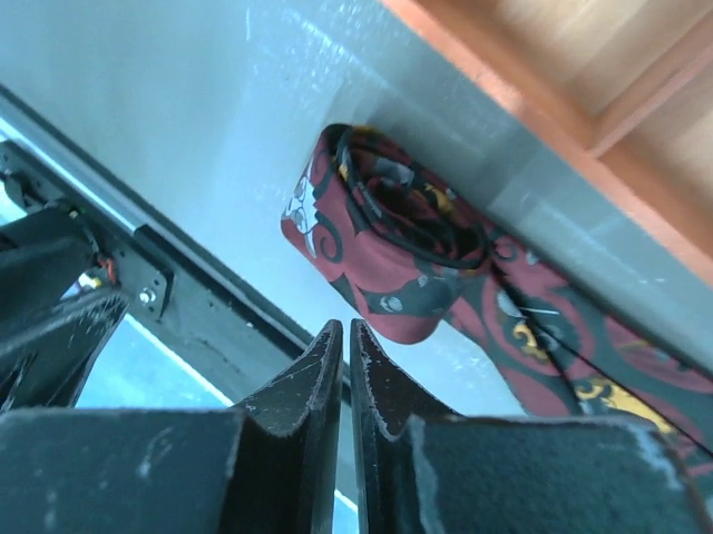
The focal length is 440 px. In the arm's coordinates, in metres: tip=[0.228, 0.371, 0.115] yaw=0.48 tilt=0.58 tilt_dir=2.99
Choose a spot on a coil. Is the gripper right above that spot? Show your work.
Coil: at (390, 246)
Going straight down, the gripper lands at: (388, 279)
Offset right in the picture ≈ 0.000 m
Offset up in the picture ≈ 0.015 m
Picture right, in the arm's axes = (cos(yaw), sin(yaw)) = (cos(0.48), sin(0.48)) = (0.887, 0.462)
Picture up, in the arm's axes = (-sin(yaw), cos(yaw)) = (-0.462, 0.887)
Move = offset right × picture right + offset up × picture up = 0.000 × (0.887, 0.462) + 0.015 × (-0.462, 0.887) = (-0.007, 0.013) m
Target = tip + move = (0.228, 0.371) + (-0.007, 0.013) = (0.221, 0.384) m
Length of the move = √((-0.007)² + 0.013²) = 0.015 m
Lined up (within 0.02 m)? 0.015 < 0.02, so yes
